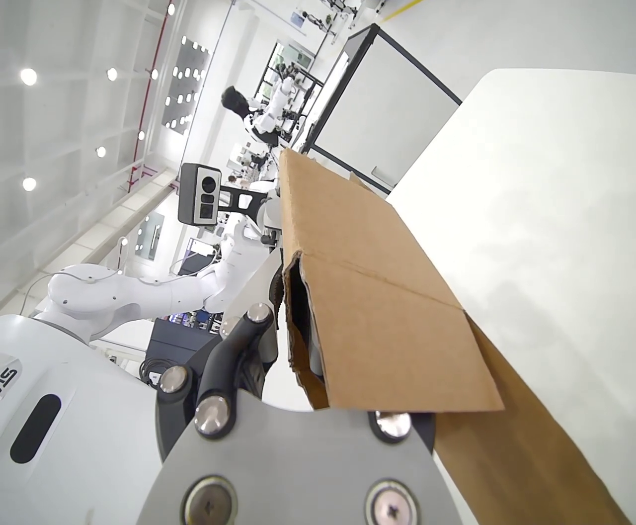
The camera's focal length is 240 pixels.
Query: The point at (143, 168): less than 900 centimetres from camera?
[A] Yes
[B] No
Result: A
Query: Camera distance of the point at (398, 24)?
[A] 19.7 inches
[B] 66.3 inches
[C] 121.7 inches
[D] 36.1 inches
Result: C
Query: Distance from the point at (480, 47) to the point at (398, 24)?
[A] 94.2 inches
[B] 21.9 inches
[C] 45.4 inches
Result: A
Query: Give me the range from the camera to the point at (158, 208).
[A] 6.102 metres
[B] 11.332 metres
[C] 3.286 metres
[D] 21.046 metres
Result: A
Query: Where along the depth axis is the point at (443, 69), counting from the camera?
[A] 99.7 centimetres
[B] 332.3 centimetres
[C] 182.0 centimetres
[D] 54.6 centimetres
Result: C
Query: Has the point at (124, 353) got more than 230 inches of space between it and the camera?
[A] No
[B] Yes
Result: A
